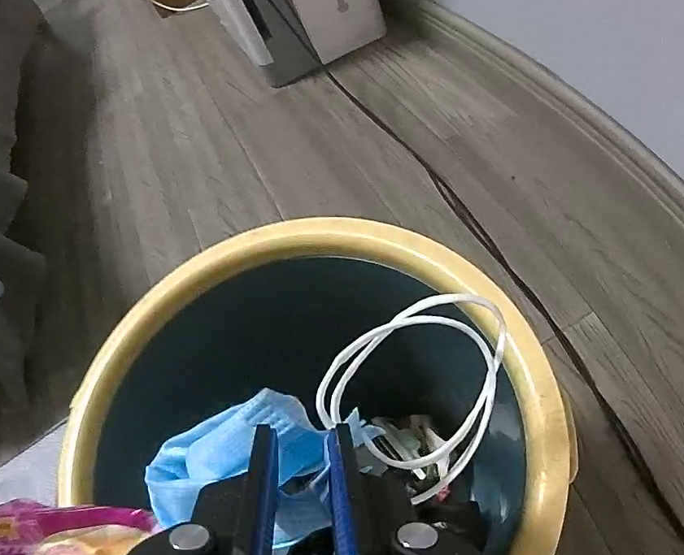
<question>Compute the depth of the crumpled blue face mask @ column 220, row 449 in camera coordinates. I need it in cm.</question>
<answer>13.4 centimeters</answer>
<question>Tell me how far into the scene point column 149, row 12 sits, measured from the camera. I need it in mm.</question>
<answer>1287 millimeters</answer>
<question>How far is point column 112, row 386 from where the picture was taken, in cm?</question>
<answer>26.2 centimeters</answer>
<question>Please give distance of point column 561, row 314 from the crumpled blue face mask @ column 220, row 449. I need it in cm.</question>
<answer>43.4 centimeters</answer>
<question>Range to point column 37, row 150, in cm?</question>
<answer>101.9 centimeters</answer>
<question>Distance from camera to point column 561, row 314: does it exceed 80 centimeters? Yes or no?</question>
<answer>no</answer>
